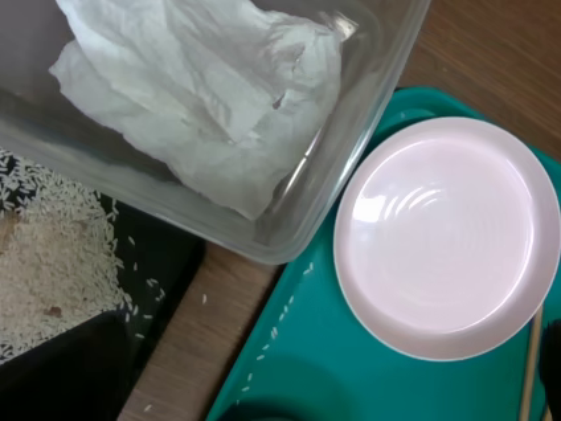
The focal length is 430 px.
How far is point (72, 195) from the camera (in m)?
0.293
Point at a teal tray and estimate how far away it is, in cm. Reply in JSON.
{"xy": [314, 374], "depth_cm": 33.4}
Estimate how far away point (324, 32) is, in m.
0.302
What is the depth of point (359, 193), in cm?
32.3
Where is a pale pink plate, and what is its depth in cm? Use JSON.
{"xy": [449, 236], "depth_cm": 34.6}
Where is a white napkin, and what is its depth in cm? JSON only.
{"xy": [199, 72], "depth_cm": 24.9}
